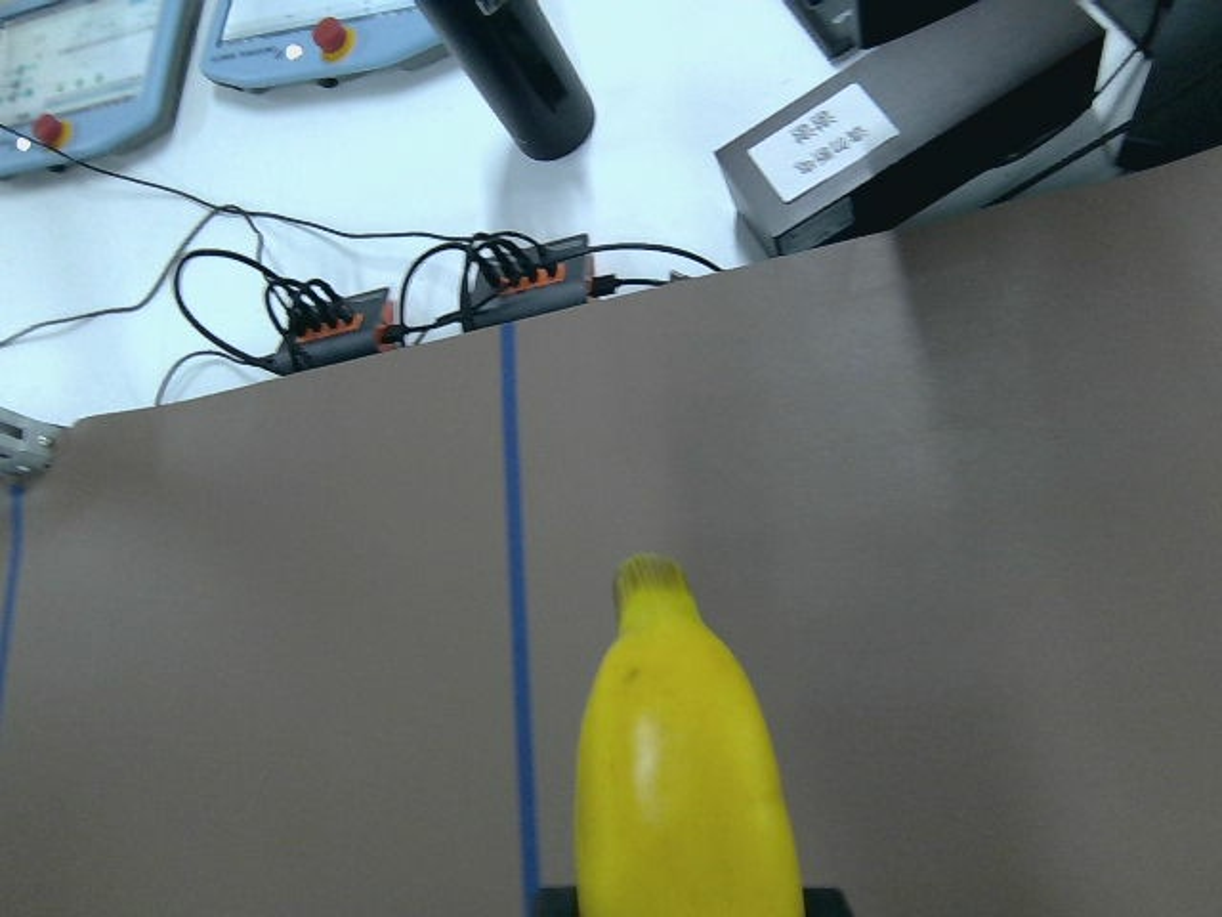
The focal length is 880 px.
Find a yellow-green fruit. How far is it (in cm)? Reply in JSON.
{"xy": [684, 835], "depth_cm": 13.4}
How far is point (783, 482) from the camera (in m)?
0.460
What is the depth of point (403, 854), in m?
0.471
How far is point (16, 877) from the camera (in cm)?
55.3
